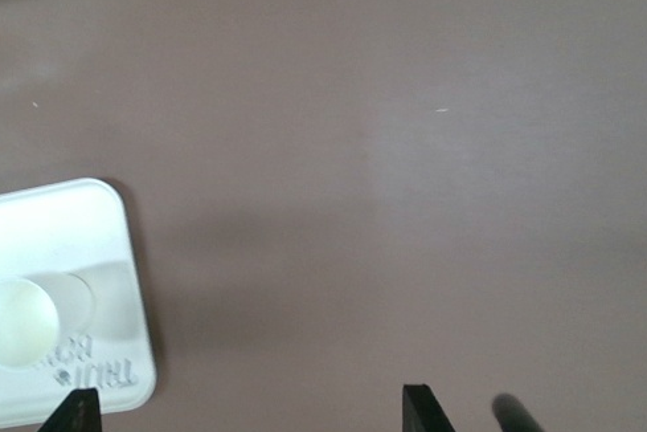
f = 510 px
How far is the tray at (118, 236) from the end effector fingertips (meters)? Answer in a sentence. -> The gap between the jaw tips and the tray is about 0.350 m.
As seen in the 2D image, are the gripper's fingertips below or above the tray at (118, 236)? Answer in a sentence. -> The gripper's fingertips appear below the tray at (118, 236) in the 2D image.
